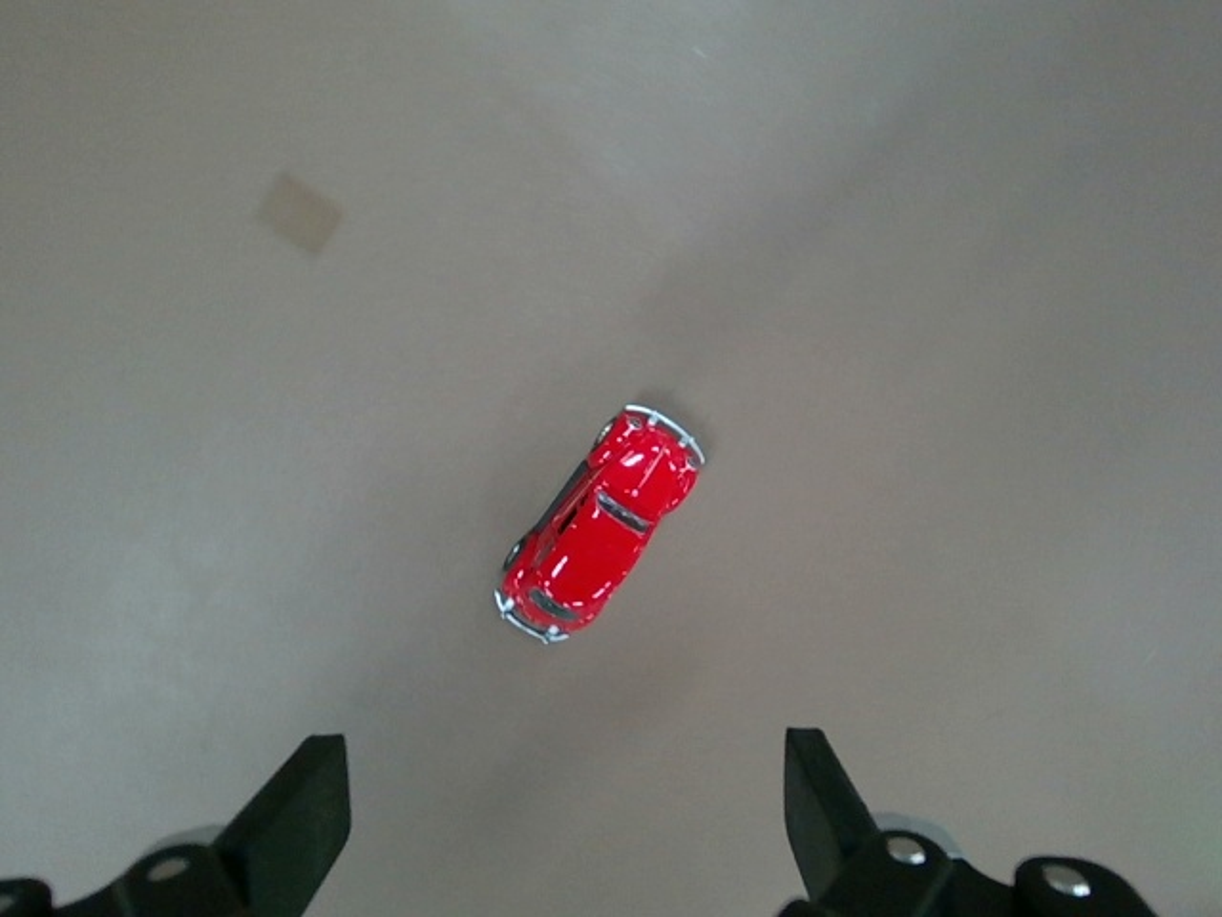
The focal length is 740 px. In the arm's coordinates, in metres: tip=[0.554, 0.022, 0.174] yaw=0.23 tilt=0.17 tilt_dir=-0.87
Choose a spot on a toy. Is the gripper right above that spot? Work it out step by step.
Toy: at (566, 568)
Going straight down, the gripper lands at: (563, 528)
Error right in the picture ≈ 0.000 m
Error up in the picture ≈ -0.017 m
Picture right, in the arm's axes = (cos(yaw), sin(yaw)) = (cos(0.23), sin(0.23)) = (0.974, 0.228)
Picture up, in the arm's axes = (-sin(yaw), cos(yaw)) = (-0.228, 0.974)
Move = error right · picture right + error up · picture up = 0.000 · (0.974, 0.228) + (-0.017) · (-0.228, 0.974) = (0.004, -0.017) m
New position = tip + move = (0.554, 0.022) + (0.004, -0.017) = (0.558, 0.005) m
Distance to move = √(0.004² + (-0.017)²) = 0.017 m
Lined up (within 0.02 m)? 0.017 < 0.02, so yes
